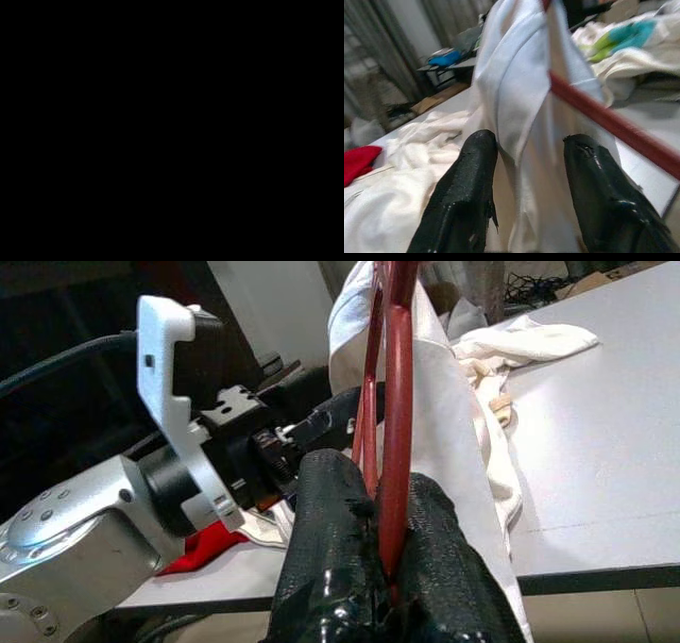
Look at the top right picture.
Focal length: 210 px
Estimate the extra distance from the camera to the point at (408,191) compared with the white cloth at pixel (517,79). Round it.
Answer:
About 0.13 m
From where this photo was taken, how far away is the point at (509,63)? Round it.
Answer:
About 0.09 m
What distance is the point at (558,142) from the camera at? Round it.
Answer:
About 0.10 m
